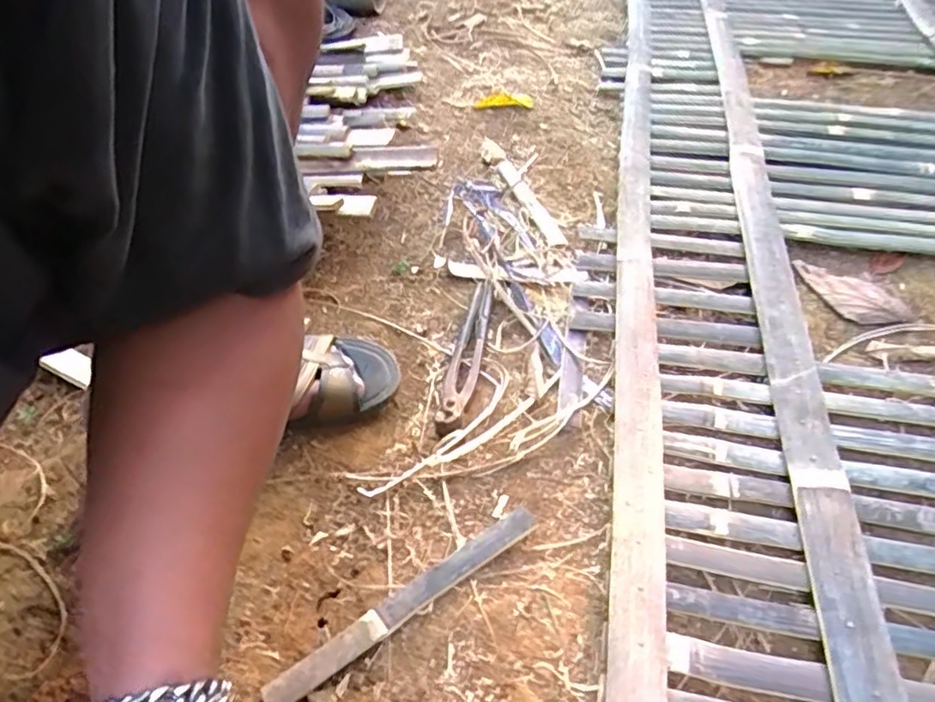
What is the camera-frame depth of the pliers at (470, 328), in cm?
67.9
